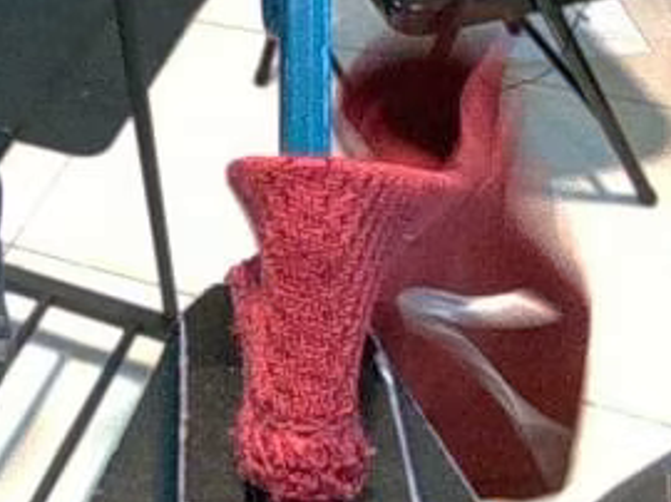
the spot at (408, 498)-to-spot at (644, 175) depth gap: 52 inches
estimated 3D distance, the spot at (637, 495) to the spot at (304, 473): 20 inches
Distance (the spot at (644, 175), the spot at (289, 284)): 54 inches
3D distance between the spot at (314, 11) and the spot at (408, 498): 2 inches
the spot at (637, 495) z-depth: 22 inches
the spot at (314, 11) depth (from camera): 4 inches
